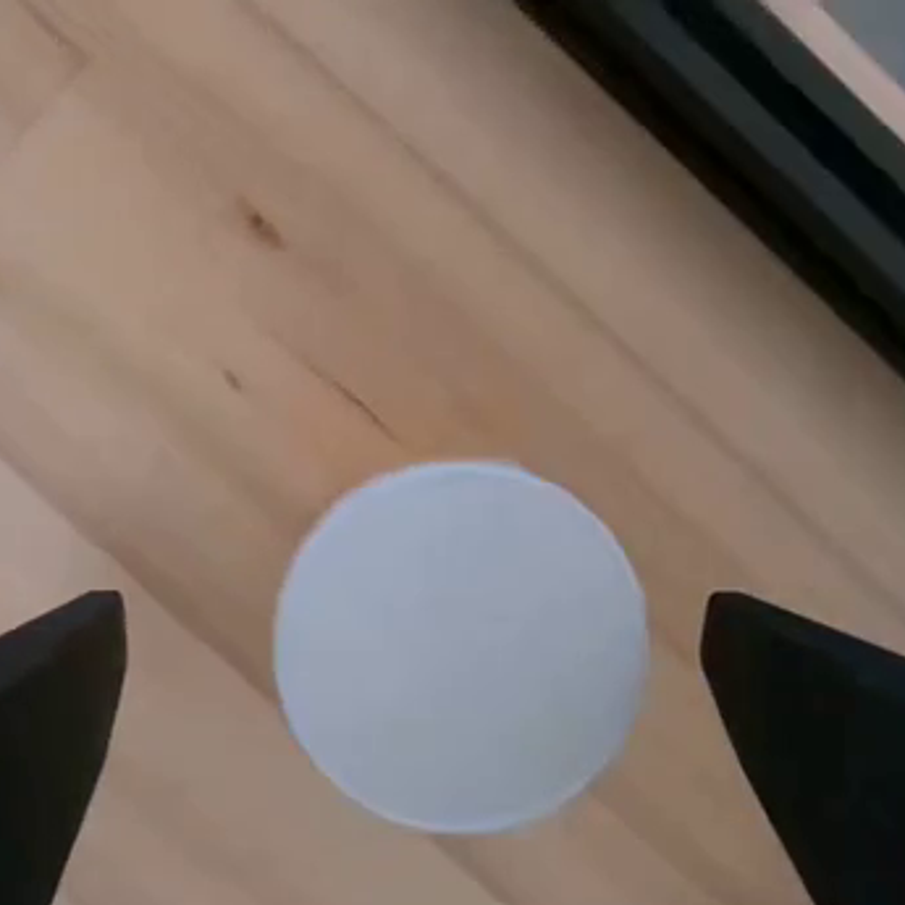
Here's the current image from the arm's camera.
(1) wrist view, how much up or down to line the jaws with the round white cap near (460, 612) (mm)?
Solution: up by 5
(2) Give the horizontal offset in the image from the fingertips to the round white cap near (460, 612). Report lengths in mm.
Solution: right by 3
